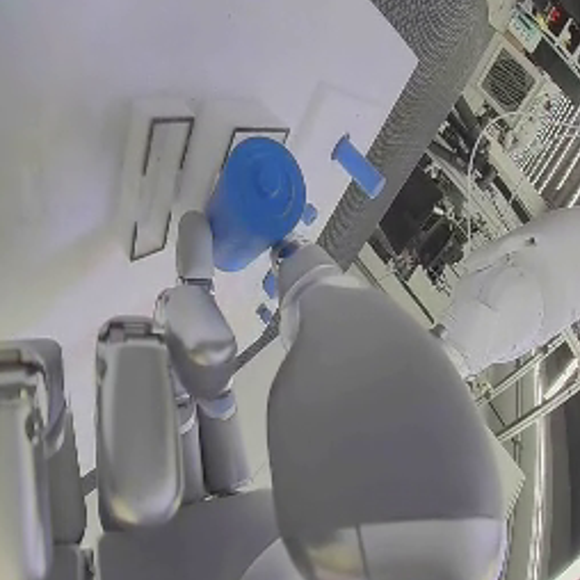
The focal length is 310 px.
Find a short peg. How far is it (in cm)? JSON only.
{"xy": [357, 170], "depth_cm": 21.4}
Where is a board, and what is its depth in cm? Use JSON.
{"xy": [165, 186], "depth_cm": 11.6}
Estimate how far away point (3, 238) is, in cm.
8.4
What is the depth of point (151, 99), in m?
0.097
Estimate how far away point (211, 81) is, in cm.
11.0
